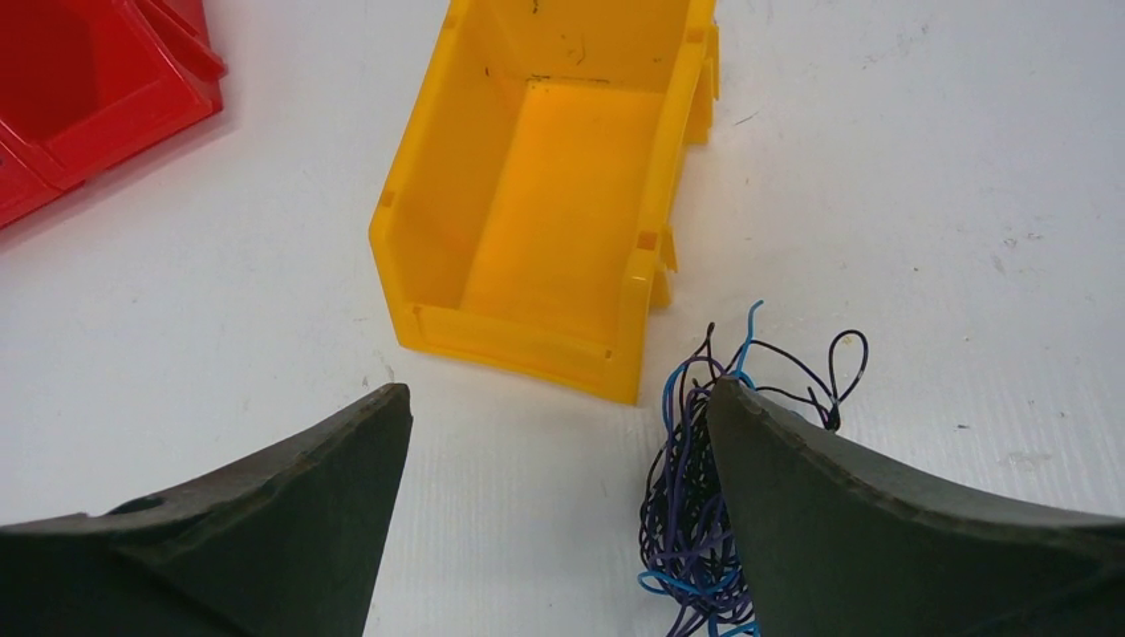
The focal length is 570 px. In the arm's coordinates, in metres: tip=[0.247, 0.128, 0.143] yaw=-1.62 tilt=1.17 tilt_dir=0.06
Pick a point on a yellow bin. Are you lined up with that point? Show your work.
Yellow bin: at (522, 235)
Spot straight below the gripper: (634, 434)
Offset right in the picture ≈ -0.057 m
Offset up in the picture ≈ 0.107 m
Picture right, in the arm's axes = (cos(yaw), sin(yaw)) = (cos(-1.62), sin(-1.62)) = (-0.049, -0.999)
Picture up, in the arm's axes = (-sin(yaw), cos(yaw)) = (0.999, -0.049)
Move = offset right · picture right + offset up · picture up = -0.057 · (-0.049, -0.999) + 0.107 · (0.999, -0.049) = (0.110, 0.052) m
Goal = tip + move = (0.247, 0.128) + (0.110, 0.052) = (0.357, 0.180) m
Distance to move = √(0.110² + 0.052²) = 0.122 m
Lined up (within 0.02 m)? 0.122 ≥ 0.02, so no
